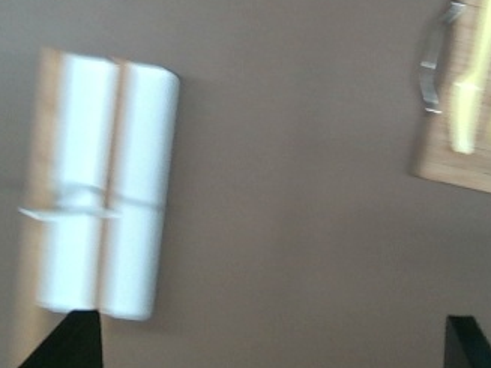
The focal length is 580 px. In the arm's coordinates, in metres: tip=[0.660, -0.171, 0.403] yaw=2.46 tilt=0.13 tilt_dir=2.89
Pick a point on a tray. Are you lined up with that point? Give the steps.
Tray: pixel (104, 184)
Spot straight below the gripper: (252, 179)
Error right in the picture ≈ -0.118 m
Error up in the picture ≈ 0.012 m
Picture right, in the arm's axes = (cos(yaw), sin(yaw)) = (cos(2.46), sin(2.46)) = (-0.777, 0.630)
Picture up, in the arm's axes = (-sin(yaw), cos(yaw)) = (-0.630, -0.777)
Move = error right × picture right + error up × picture up = -0.118 × (-0.777, 0.630) + 0.012 × (-0.630, -0.777) = (0.084, -0.084) m
Target = tip + move = (0.660, -0.171) + (0.084, -0.084) = (0.744, -0.255) m
Length of the move = √(0.084² + (-0.084)²) = 0.119 m
Lined up (within 0.02 m)? 0.119 ≥ 0.02, so no
